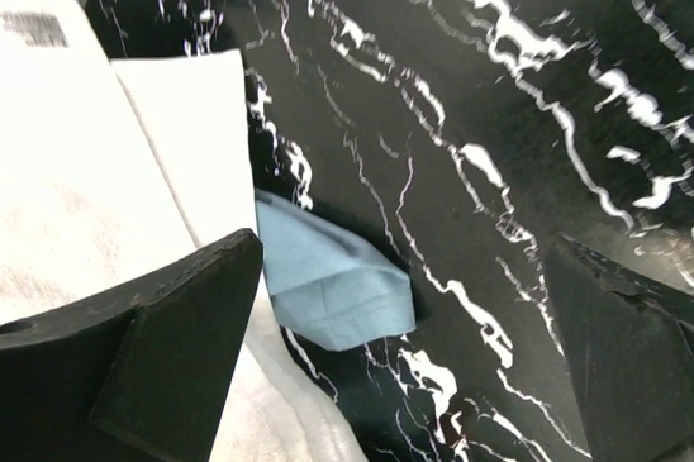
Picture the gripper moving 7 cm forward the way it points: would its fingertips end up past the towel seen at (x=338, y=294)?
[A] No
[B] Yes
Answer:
B
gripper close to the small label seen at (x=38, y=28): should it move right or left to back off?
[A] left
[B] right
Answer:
B
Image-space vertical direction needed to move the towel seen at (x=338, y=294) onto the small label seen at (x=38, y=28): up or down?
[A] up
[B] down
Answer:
A
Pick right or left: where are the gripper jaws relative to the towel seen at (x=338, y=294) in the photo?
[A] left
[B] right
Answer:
B
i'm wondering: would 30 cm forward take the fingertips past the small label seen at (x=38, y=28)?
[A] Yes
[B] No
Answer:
A
